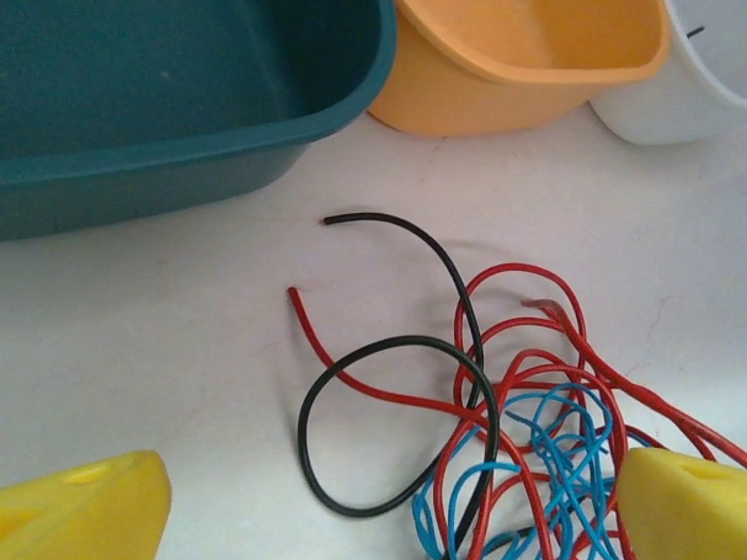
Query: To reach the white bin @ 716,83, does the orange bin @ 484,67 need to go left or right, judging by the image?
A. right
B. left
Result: A
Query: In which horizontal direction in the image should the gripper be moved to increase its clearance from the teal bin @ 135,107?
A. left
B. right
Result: B
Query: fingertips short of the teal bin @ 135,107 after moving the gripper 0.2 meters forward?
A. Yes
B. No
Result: B
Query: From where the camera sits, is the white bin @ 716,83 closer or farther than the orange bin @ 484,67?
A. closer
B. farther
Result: B
